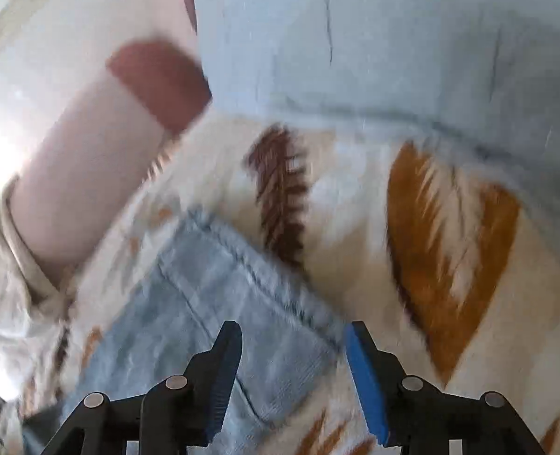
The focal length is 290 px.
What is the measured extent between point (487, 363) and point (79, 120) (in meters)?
0.60

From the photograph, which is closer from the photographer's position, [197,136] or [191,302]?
[191,302]

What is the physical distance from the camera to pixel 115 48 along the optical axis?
525 mm

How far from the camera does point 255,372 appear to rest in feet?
0.50

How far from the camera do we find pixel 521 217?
0.403 ft

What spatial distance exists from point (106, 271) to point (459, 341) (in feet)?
1.33

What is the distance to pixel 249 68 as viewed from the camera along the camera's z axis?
280mm

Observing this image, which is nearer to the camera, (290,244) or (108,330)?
(290,244)

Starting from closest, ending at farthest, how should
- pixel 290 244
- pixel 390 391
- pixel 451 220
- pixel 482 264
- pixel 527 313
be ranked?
pixel 390 391, pixel 527 313, pixel 482 264, pixel 451 220, pixel 290 244

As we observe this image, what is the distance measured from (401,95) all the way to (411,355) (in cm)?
18.1

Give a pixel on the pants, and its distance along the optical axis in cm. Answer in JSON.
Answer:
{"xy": [206, 316], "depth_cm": 19.5}

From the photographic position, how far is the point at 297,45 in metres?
0.22

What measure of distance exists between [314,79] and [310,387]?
9.64 inches

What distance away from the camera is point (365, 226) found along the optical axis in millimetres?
182

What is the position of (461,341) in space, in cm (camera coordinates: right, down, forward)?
(9.1, 5.5, 11.4)

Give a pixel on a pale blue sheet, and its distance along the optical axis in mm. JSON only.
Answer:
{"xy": [454, 49], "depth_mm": 134}

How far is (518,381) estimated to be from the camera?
8.4 centimetres

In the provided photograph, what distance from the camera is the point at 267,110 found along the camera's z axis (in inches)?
12.07

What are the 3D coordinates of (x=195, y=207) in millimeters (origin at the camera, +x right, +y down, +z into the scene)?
(-80, -20, 266)
